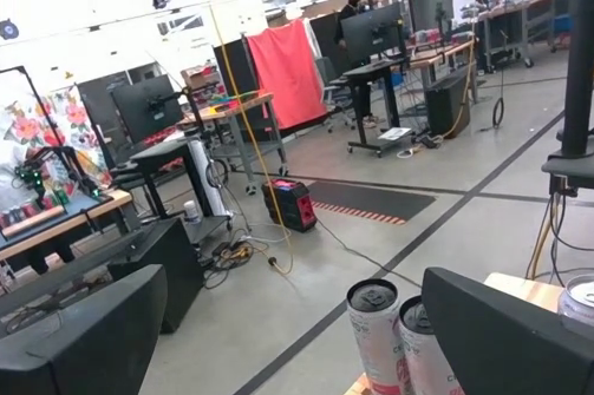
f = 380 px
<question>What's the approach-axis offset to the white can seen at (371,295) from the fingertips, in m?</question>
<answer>0.259 m.</answer>
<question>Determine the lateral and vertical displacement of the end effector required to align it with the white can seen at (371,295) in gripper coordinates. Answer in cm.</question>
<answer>10.7 cm right and 16.4 cm down.</answer>
